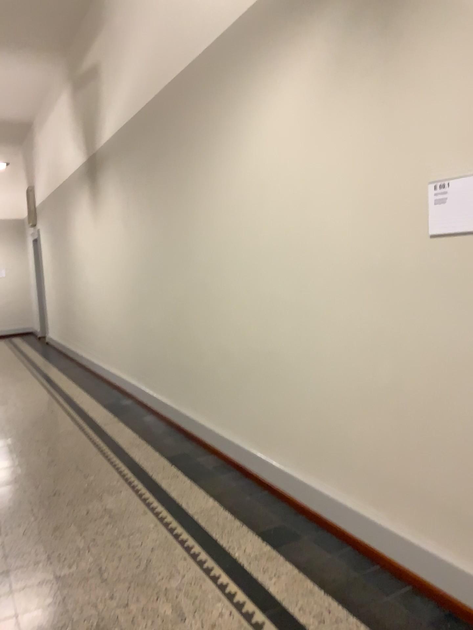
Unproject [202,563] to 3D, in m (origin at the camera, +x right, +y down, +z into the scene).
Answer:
(-0.17, 1.28, 2.62)

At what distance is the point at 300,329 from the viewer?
2953 millimetres

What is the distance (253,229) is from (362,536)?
1856 mm

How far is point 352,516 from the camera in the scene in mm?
2623

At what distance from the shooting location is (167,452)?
426cm

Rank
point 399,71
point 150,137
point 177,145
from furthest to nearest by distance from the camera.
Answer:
point 150,137 > point 177,145 > point 399,71

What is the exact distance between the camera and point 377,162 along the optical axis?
2.32 m

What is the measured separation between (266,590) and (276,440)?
3.40 ft

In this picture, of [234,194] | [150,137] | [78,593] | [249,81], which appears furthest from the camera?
[150,137]

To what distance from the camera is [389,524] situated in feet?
7.91

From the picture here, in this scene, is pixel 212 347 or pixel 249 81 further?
pixel 212 347

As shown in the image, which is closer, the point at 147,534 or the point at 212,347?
the point at 147,534

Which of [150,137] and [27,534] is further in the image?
[150,137]

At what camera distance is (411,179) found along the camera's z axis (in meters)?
2.16

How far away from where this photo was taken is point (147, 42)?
15.4ft

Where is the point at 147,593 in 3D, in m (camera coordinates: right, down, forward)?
(-0.40, 1.31, 2.40)

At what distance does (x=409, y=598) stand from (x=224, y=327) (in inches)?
80.8

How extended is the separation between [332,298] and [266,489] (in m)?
1.45

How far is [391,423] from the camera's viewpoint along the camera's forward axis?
237 cm

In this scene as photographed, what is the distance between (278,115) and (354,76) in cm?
65

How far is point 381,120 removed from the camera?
2273 mm

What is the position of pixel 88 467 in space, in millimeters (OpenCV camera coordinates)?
(-1130, 1230, 4027)

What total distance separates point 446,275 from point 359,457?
3.45ft
